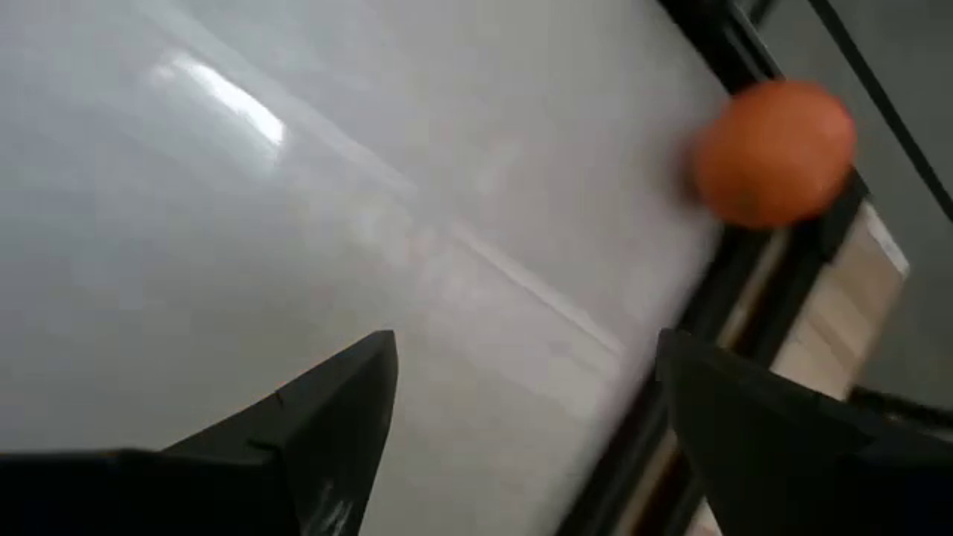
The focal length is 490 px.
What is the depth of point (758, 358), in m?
0.305
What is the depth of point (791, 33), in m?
1.521
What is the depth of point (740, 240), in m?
0.297
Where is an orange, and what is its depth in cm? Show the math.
Pixel: (772, 157)
Opposite edges: (724, 110), (828, 204)
Size in pixels = √((828 − 724)² + (204 − 110)²) = 140 px
Real size ≈ 7.1 cm
Depth = focal length × real size ÷ size in pixels = 490 × 7.1 ÷ 140 = 24.9 cm
